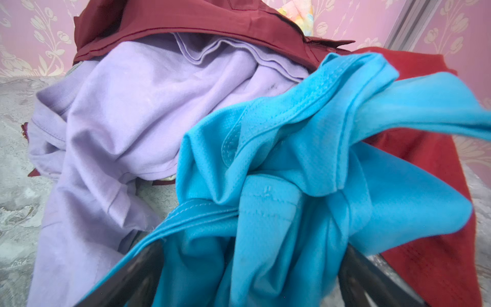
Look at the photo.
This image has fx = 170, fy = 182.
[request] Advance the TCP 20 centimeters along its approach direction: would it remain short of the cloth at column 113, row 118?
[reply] no
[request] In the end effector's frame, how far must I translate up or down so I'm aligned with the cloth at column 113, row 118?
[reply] 4.3 centimeters up
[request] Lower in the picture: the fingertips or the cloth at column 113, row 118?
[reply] the fingertips
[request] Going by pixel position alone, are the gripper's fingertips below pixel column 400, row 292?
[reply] no
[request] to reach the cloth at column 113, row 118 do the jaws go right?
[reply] no
